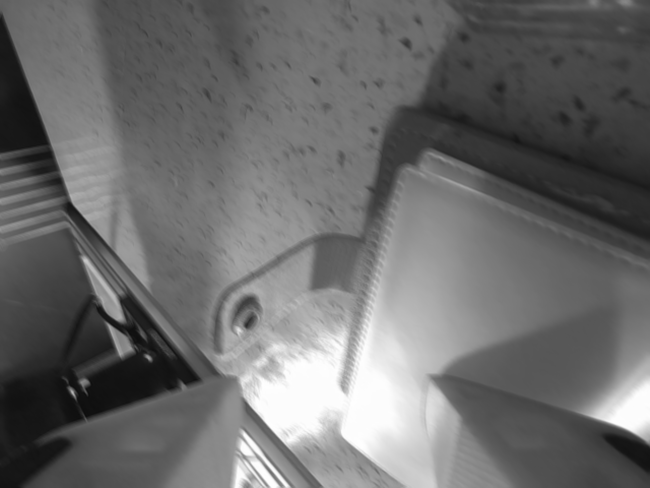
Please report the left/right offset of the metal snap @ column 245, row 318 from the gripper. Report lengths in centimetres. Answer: 2.2 cm left
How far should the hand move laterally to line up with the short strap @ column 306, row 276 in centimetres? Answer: 0.7 cm left
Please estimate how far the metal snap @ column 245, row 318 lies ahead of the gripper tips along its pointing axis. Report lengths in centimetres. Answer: 1.5 cm
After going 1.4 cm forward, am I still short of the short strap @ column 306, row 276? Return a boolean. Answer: True
